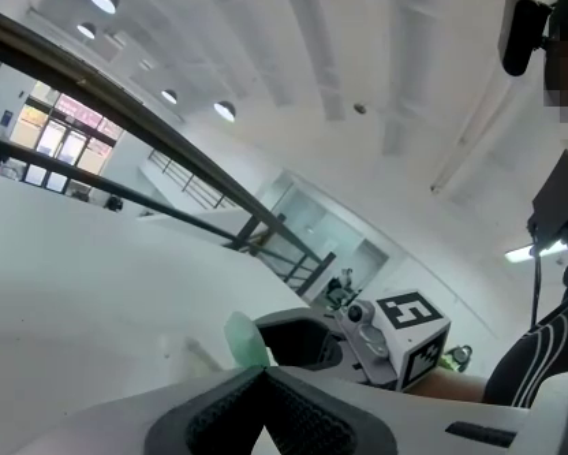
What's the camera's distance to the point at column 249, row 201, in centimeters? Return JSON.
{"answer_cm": 107.2}
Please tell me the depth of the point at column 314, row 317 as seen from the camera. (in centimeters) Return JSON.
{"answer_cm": 21.8}
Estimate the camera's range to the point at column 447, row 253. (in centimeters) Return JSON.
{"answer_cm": 356.0}
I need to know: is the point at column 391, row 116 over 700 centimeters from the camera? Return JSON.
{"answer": false}
